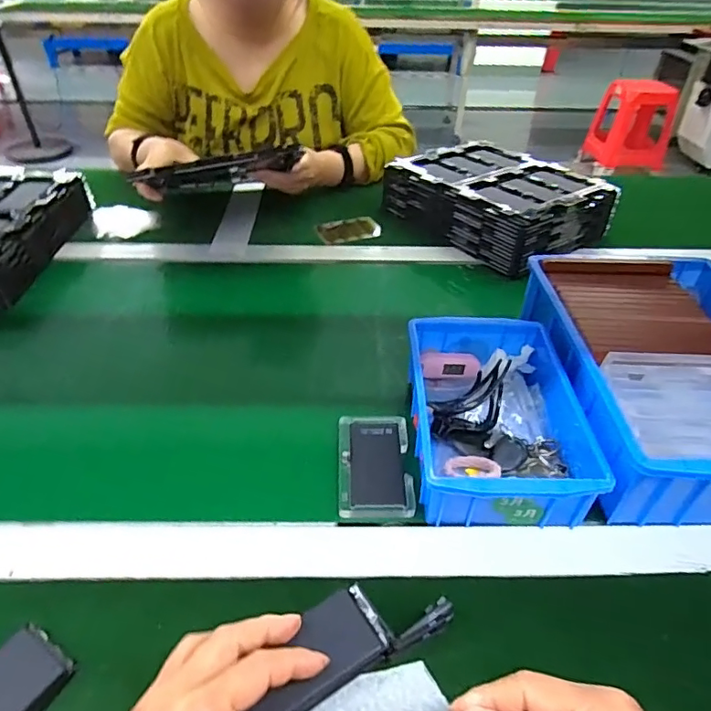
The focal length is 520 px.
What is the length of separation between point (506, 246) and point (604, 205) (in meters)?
0.174

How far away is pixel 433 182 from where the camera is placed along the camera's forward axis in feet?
2.482

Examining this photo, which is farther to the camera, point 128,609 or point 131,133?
point 131,133

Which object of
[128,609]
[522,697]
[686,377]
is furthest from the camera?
[686,377]

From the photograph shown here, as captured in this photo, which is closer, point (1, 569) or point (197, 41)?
point (1, 569)

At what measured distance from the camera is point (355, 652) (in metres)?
0.309

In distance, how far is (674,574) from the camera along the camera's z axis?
0.383m

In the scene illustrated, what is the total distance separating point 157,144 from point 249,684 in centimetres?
78.6

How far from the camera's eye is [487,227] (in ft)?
2.277

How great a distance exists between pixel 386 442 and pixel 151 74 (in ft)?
2.659

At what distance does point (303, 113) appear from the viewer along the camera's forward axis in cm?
95.3

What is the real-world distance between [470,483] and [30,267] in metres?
0.613

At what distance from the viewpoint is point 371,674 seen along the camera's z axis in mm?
325

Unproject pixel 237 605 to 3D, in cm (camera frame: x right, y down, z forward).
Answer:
(-8.2, 17.4, 36.3)

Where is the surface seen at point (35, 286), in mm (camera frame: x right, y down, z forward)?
(-439, -94, 715)

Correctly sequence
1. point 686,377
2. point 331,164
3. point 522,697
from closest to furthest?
point 522,697 < point 686,377 < point 331,164

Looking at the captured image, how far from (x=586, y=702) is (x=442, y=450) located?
0.764 ft

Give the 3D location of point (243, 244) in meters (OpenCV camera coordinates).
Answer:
(-0.159, -0.158, 0.741)

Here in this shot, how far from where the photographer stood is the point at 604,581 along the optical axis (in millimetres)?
381

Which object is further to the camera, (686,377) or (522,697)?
(686,377)

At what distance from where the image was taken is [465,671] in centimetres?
32.5

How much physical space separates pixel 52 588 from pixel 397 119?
890 mm

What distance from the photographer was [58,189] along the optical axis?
0.740 metres
